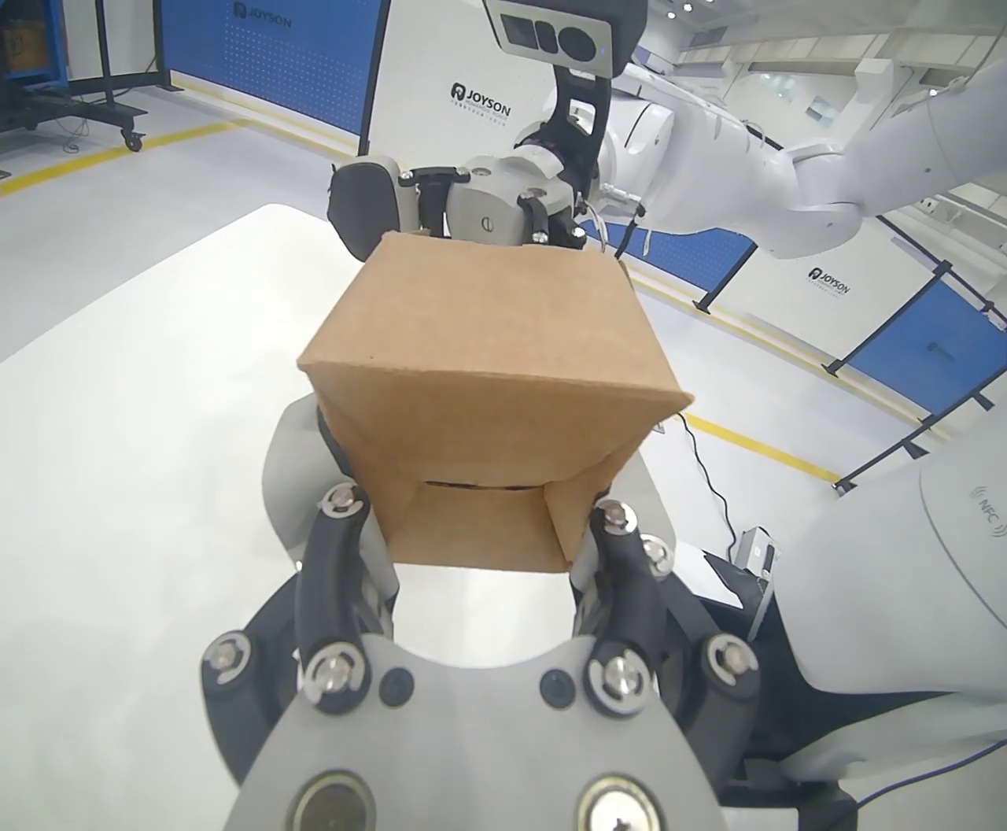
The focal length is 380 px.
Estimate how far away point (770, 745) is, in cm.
52.4
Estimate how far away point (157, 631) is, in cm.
20.9
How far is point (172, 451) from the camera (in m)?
0.28
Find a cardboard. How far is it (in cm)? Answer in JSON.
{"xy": [488, 388], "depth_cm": 7.4}
